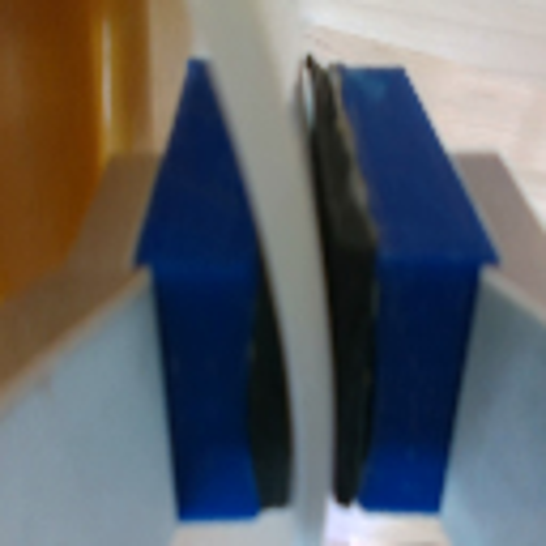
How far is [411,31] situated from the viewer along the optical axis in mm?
287

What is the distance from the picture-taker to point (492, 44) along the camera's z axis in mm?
284

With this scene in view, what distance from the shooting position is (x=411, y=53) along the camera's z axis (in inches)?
11.46

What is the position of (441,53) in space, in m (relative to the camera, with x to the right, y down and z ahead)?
(0.091, -0.089, 0.290)

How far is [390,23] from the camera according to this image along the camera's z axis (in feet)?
0.938

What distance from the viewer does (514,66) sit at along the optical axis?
0.288 m

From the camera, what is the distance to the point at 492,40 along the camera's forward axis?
284 mm

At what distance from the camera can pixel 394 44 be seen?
11.44 inches

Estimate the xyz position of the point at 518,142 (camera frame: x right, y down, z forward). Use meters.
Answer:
(0.140, -0.055, 0.305)

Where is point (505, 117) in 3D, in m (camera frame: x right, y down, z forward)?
(0.131, -0.065, 0.300)

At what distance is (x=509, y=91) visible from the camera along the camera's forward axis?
294 millimetres

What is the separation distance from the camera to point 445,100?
0.300m
